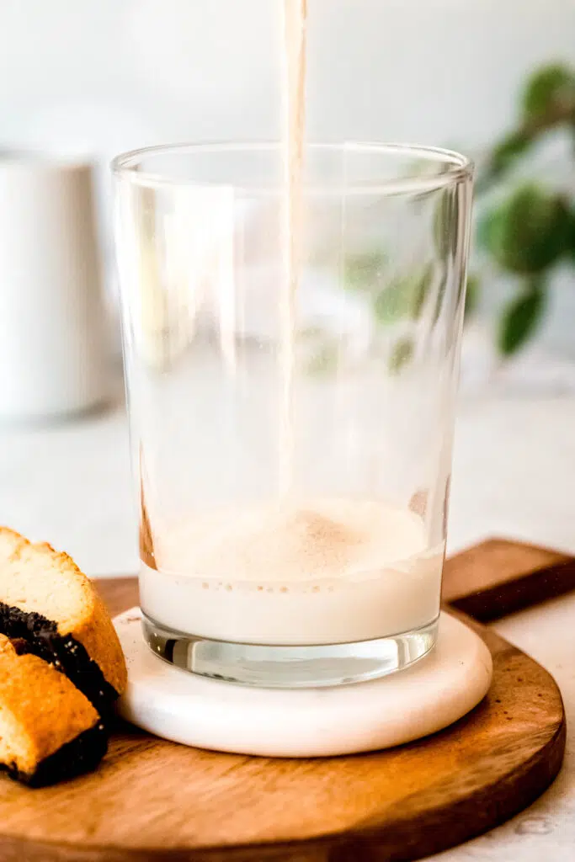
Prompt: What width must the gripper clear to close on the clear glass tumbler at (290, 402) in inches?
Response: 3.0

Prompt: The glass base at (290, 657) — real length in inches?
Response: 2.6

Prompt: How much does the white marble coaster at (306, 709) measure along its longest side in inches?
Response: 3.5

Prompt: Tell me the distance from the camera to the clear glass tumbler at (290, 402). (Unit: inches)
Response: 17.8

